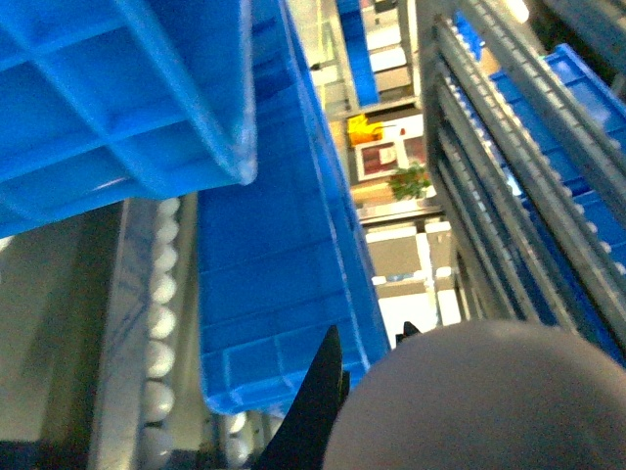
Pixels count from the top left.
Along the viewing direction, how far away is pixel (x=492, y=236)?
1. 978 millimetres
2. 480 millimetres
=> 1
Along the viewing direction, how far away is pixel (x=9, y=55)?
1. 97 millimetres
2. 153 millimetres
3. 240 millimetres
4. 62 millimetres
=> 1
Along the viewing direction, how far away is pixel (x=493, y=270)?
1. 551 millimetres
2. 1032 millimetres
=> 2
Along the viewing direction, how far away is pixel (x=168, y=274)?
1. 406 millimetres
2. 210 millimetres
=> 1
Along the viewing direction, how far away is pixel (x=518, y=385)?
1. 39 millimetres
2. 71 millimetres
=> 2
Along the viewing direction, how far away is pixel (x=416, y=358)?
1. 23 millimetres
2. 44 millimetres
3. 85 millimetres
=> 3
